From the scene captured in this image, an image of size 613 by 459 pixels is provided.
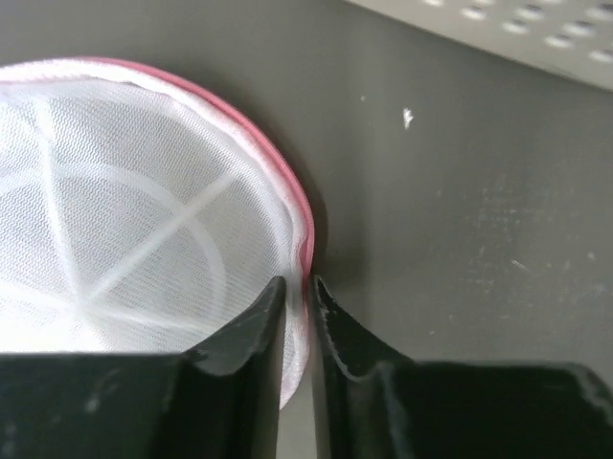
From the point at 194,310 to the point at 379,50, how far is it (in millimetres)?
121

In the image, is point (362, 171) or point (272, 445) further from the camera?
point (362, 171)

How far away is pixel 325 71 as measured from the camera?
0.134 m

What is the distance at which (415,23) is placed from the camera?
0.121 metres

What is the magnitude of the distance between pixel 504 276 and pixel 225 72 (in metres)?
0.128

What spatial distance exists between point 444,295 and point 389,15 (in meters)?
0.100

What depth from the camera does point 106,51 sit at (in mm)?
152

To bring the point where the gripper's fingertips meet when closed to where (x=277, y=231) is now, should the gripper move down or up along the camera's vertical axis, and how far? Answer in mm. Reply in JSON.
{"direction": "up", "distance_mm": 20}

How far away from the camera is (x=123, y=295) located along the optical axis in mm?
154

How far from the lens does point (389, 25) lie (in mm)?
126

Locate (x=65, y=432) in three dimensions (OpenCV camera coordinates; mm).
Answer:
(-19, 16, 29)

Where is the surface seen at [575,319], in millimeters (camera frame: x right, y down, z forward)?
(95, 31, 132)

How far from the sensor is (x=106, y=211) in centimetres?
14.8

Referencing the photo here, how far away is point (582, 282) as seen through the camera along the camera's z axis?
0.129 m

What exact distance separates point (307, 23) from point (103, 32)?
0.085m

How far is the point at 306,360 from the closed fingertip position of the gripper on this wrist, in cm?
3.3

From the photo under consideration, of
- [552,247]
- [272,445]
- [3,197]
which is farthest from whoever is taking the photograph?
[3,197]

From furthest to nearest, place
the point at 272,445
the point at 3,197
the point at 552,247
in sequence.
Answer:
the point at 3,197 > the point at 552,247 > the point at 272,445

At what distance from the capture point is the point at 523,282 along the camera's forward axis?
5.24 inches

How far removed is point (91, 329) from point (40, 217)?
5.0cm

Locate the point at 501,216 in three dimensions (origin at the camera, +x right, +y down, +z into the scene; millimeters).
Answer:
(68, -6, 131)

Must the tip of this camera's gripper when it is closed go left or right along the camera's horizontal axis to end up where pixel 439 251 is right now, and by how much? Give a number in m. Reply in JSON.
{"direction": "right", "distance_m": 0.053}

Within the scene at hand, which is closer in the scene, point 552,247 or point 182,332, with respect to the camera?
point 552,247

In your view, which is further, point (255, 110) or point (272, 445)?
point (255, 110)

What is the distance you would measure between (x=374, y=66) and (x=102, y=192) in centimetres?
11.3

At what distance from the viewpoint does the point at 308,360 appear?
0.157 m

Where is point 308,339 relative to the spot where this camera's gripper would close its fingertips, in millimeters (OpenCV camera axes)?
(5, 23, 1)
